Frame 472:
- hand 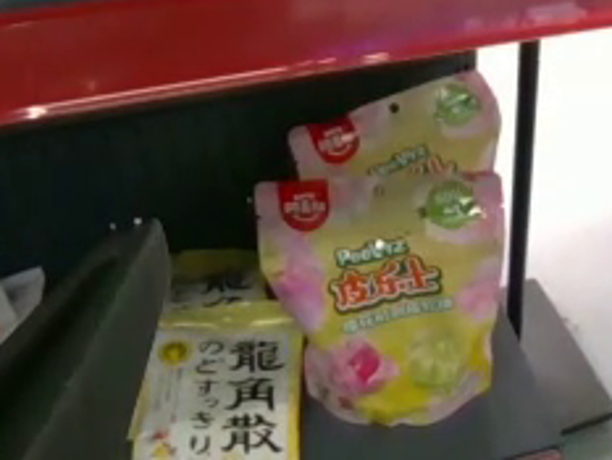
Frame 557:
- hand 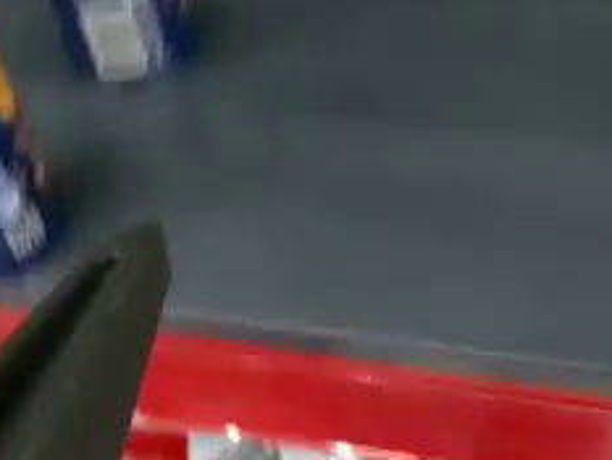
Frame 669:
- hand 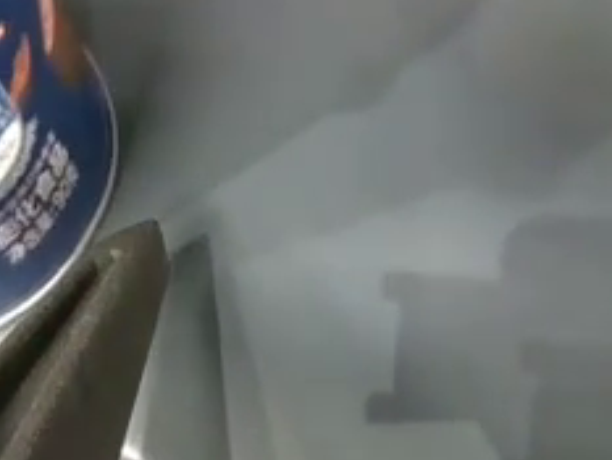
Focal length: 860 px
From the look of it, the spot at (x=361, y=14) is sixteen centimetres from the camera.
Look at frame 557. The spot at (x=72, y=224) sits thirty-eight centimetres from the camera.
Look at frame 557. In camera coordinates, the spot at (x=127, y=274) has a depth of eleven centimetres.
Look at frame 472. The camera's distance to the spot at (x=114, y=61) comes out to thirty-five centimetres.
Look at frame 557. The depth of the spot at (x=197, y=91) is forty-five centimetres.
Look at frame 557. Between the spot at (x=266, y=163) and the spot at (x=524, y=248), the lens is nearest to the spot at (x=524, y=248).
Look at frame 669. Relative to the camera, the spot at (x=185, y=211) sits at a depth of fourteen centimetres.
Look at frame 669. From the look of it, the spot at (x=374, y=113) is fifteen centimetres from the camera.
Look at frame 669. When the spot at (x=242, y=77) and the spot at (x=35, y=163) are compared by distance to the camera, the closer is the spot at (x=35, y=163).
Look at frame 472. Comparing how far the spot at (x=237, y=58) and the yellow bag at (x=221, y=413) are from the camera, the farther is the yellow bag at (x=221, y=413).
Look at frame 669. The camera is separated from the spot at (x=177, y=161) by fifteen centimetres.
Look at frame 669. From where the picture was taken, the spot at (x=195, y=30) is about sixteen centimetres away.
